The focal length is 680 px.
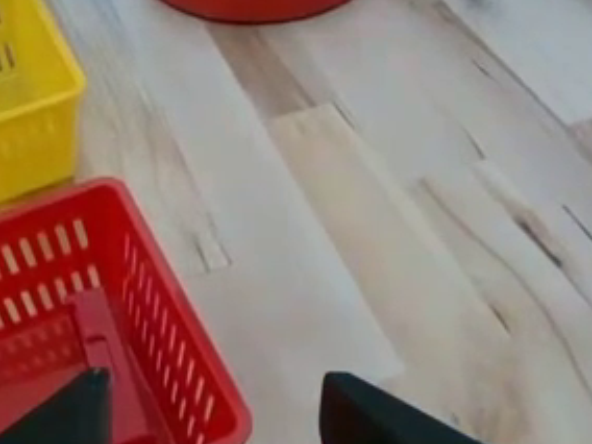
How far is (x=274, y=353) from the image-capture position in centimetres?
26.5

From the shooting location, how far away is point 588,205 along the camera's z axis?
326 mm

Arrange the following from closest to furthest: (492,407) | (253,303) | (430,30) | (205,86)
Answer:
(492,407), (253,303), (205,86), (430,30)

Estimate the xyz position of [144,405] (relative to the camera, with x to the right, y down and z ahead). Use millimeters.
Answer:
(-56, 69, 245)

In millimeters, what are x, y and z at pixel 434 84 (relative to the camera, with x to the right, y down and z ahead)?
(67, -69, 375)

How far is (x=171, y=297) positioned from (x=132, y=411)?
0.127 feet

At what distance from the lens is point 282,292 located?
284 millimetres

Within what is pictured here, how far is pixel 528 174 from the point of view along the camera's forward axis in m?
0.337

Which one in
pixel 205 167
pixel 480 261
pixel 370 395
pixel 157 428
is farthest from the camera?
pixel 205 167

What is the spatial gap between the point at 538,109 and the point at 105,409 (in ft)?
1.056

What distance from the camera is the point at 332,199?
12.56 inches

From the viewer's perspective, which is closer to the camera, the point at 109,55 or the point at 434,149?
the point at 434,149

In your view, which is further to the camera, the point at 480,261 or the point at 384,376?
the point at 480,261

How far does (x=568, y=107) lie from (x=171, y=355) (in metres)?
0.244

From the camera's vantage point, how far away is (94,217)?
244mm

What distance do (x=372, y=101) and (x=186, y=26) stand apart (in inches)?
4.68

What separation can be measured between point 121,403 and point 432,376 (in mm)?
120

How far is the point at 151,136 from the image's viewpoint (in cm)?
33.9

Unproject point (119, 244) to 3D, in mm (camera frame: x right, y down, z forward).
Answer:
(-66, 8, 248)

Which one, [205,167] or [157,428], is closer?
[157,428]

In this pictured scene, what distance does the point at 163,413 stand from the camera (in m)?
0.241

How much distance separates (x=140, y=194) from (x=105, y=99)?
7.4 centimetres

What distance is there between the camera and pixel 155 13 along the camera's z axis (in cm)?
40.6
